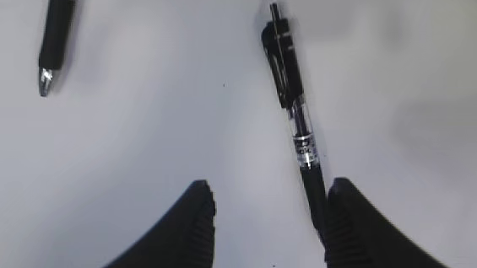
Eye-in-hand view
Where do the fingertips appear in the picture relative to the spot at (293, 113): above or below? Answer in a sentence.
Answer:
The fingertips appear below the spot at (293, 113) in the picture.
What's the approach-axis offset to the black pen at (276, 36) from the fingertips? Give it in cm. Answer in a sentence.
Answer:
Looking down the gripper's axis, the fingertips are behind the black pen at (276, 36) by 11.5 centimeters.
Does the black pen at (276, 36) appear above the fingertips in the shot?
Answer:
Yes.
